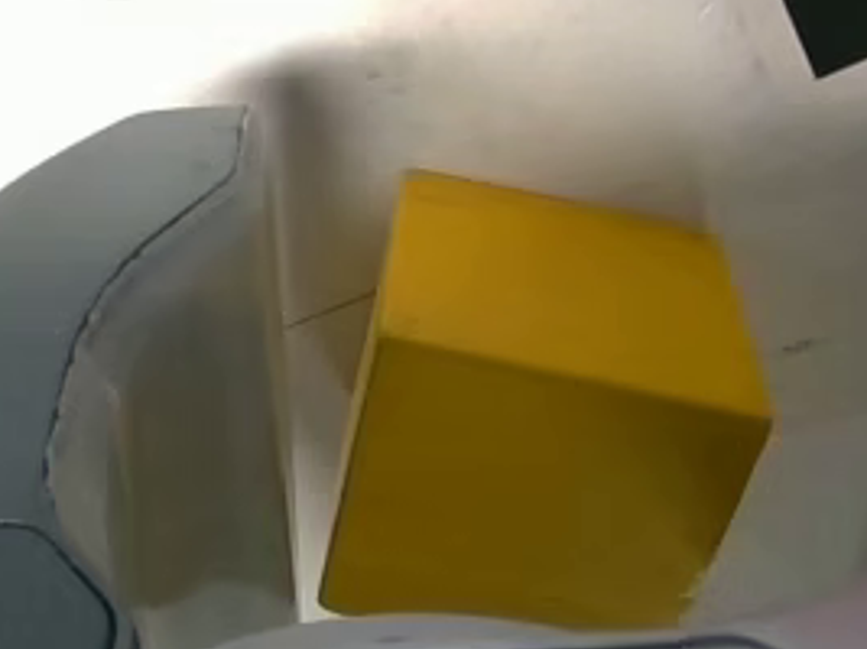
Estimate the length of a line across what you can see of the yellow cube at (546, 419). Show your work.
Actual span ≈ 4.0 cm
Edges: (354, 387), (757, 455)
Apparent span = √((757 - 354)² + (455 - 387)²) = 409 px
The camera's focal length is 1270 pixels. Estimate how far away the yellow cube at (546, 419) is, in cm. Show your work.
Depth = focal length × actual span / apparent span = 1270 × 4.0 / 409 = 12.4 cm
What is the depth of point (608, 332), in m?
0.132
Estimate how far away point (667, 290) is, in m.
0.143
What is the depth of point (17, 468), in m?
0.079
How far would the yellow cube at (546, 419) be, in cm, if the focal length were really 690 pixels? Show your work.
Depth = focal length × actual span / apparent span = 690 × 4.0 / 409 = 6.7 cm
